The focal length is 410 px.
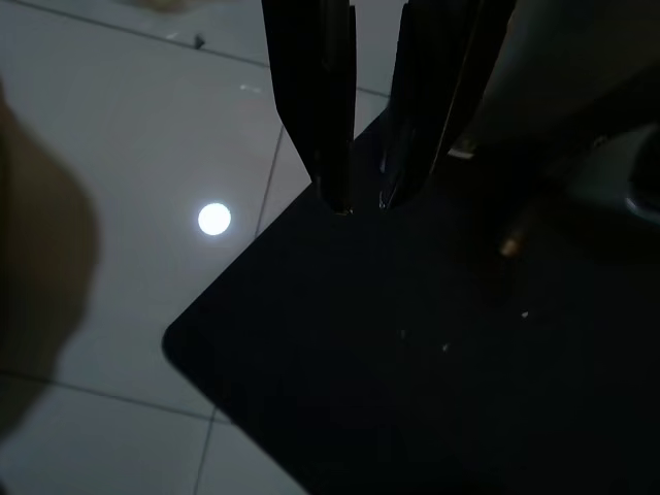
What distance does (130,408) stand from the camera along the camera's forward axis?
2.030ft

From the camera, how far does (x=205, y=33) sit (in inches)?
24.44

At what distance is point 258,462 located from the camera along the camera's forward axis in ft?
1.963

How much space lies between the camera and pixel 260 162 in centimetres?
62.8

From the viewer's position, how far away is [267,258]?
0.605 metres

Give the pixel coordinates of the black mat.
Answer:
(413,361)

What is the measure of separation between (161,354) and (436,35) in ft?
2.090

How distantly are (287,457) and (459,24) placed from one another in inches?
24.82

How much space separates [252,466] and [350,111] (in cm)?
63.7

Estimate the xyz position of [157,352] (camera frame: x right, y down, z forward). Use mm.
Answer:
(-263, 150, 617)

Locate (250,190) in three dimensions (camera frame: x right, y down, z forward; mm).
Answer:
(-123, -97, 630)

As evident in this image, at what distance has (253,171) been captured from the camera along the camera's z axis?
24.85 inches

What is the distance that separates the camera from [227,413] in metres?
0.598

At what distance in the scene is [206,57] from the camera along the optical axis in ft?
2.021
